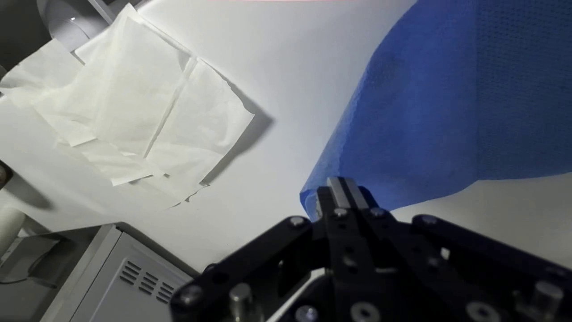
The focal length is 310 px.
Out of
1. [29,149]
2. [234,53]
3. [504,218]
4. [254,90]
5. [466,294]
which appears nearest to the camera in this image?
[466,294]

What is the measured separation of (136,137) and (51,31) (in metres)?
0.28

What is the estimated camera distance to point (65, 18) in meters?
0.48

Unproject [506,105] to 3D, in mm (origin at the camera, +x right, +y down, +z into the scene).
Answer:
(201, -49, 274)

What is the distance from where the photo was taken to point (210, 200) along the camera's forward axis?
50.2 cm

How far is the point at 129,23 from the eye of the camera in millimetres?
281

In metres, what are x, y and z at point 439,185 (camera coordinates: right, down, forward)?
(0.181, 0.028, 0.350)

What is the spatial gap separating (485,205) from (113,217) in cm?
64.0

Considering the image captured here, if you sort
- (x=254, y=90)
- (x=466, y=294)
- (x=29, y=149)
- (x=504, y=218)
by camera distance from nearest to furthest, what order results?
(x=466, y=294)
(x=254, y=90)
(x=504, y=218)
(x=29, y=149)

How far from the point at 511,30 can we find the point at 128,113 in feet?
1.25

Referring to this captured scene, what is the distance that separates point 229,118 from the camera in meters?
0.33

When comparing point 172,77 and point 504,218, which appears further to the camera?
point 504,218

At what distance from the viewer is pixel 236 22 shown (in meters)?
0.27

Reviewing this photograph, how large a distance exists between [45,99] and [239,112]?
0.26m

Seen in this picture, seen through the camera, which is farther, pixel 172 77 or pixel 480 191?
pixel 480 191

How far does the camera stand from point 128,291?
0.59 m

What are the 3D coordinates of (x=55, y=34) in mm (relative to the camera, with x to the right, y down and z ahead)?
(-368, -205, 499)

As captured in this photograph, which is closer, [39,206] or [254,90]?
[254,90]

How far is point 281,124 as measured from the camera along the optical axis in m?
0.35

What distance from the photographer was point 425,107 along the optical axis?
283 millimetres

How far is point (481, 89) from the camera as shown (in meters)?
0.27

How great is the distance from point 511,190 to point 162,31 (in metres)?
0.43

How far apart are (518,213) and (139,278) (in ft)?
2.14
